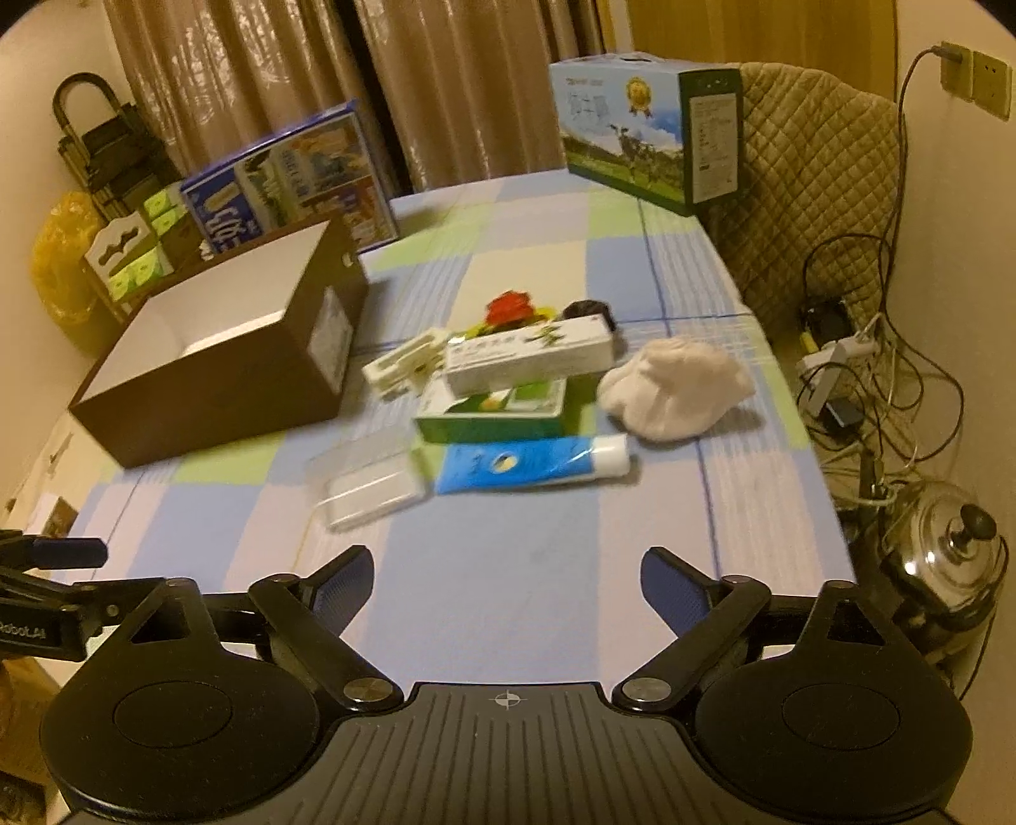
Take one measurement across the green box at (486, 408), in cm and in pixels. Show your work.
Real span ~ 11.4 cm
Opposite edges: (419, 407), (565, 411)
Apparent span = sqrt((565 - 419)**2 + (411 - 407)**2) = 146 px
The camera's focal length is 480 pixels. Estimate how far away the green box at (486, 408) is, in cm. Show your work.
Distance from the camera = focal length * real span / apparent span = 480 * 11.4 / 146 = 37.5 cm
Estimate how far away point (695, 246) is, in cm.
50.2
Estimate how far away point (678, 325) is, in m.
0.418
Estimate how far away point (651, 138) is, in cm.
50.7
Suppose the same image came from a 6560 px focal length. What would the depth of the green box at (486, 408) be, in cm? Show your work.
Distance from the camera = focal length * real span / apparent span = 6560 * 11.4 / 146 = 512.2 cm
